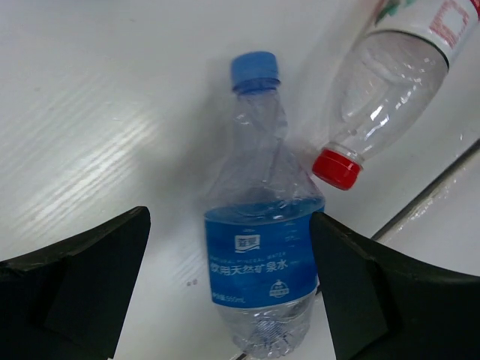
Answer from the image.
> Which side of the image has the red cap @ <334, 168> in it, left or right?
right
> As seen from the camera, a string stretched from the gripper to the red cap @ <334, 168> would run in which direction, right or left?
right
